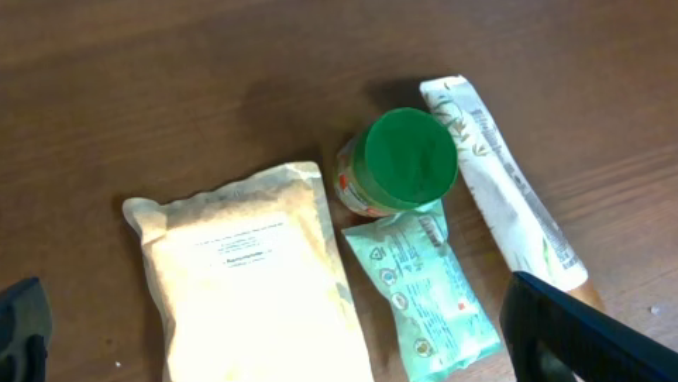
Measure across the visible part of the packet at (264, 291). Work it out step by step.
True size ≈ 13.3 cm
Endpoints: (163, 315), (344, 274)
Apparent size = √((344 − 163)² + (315 − 274)²) = 186 px
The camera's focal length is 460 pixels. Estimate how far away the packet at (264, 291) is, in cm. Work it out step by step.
Distance from the camera = focal length × true size ÷ apparent size = 460 × 13.3 ÷ 186 = 32.9 cm
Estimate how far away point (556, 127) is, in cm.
42.2
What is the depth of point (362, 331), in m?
0.347
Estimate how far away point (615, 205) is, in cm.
41.0
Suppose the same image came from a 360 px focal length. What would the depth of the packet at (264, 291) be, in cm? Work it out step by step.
Distance from the camera = focal length × true size ÷ apparent size = 360 × 13.3 ÷ 186 = 25.7 cm
